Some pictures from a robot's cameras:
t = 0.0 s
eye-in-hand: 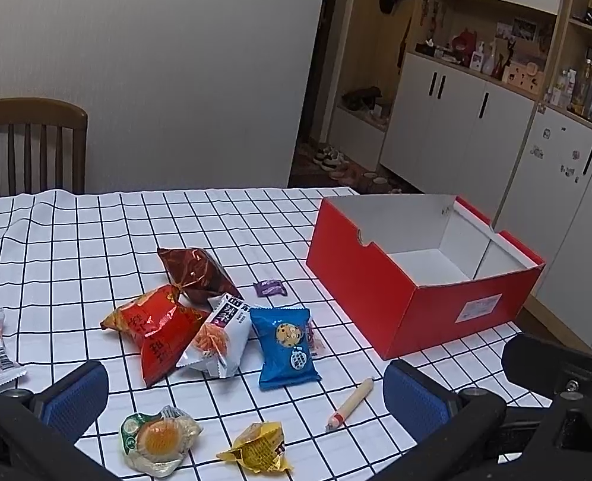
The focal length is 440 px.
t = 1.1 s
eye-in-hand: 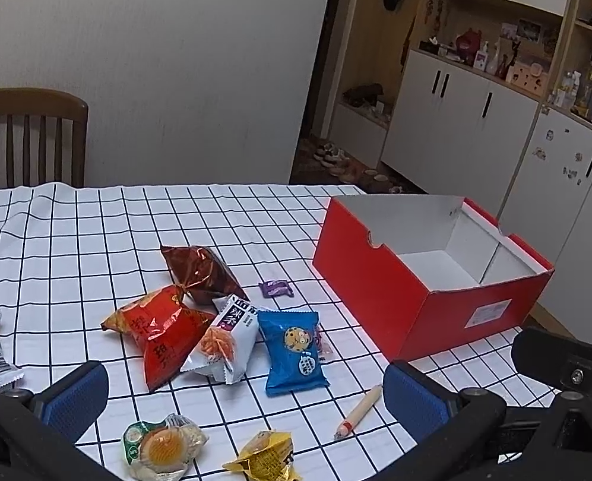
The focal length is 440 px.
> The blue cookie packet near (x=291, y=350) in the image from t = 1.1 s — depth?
about 0.405 m
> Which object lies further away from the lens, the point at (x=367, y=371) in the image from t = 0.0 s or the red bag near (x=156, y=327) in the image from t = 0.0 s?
the point at (x=367, y=371) in the image from t = 0.0 s
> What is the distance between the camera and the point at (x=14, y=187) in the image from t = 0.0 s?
about 1.090 m
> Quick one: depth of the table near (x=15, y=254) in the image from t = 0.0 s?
about 0.495 m
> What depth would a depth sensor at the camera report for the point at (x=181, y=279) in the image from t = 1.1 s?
about 0.491 m
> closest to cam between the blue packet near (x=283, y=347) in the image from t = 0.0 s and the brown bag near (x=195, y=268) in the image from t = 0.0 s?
the blue packet
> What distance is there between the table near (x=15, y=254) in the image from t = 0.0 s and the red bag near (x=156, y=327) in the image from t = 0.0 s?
about 0.266 m
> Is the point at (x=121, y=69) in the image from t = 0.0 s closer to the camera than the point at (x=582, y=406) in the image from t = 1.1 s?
no
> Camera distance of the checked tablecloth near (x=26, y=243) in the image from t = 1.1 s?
about 0.494 m
